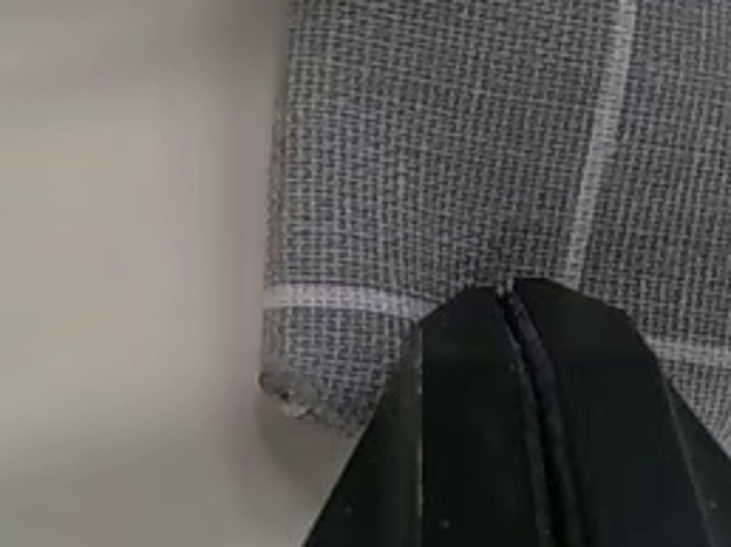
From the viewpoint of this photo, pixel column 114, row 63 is 4.2 in away.
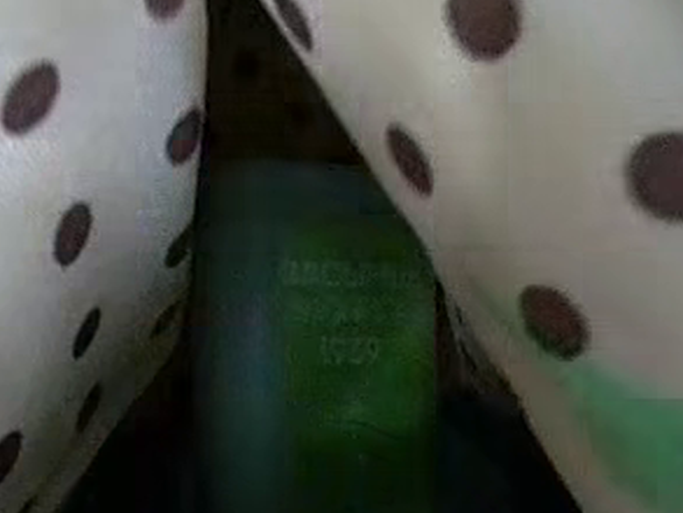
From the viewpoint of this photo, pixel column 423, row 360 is 3.4 in away.
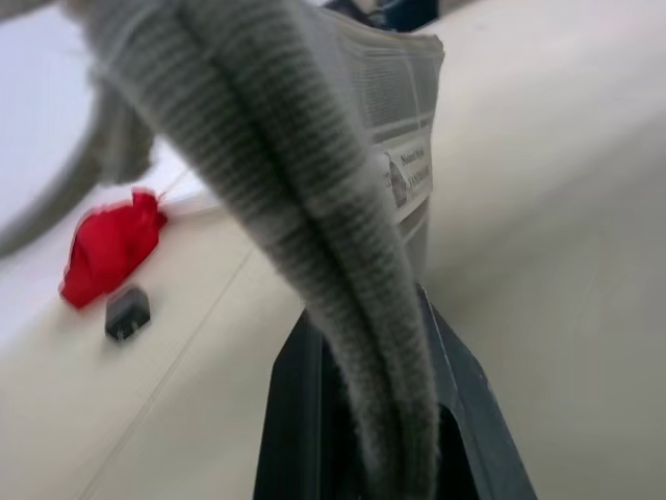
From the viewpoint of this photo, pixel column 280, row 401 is 2.5 in away.
